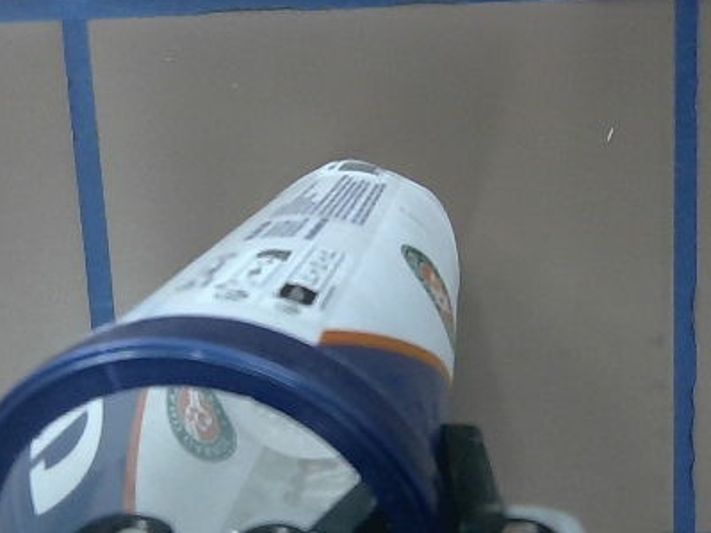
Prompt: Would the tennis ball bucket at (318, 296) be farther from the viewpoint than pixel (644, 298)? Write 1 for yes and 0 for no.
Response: 0

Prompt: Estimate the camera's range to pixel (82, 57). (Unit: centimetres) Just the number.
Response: 32.6

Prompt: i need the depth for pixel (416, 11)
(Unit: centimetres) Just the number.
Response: 32.8

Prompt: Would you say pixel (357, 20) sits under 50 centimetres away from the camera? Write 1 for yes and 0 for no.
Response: 1

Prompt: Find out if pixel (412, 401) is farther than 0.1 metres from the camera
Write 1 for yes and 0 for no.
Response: 1

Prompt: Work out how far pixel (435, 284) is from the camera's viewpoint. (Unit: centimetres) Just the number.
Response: 20.4

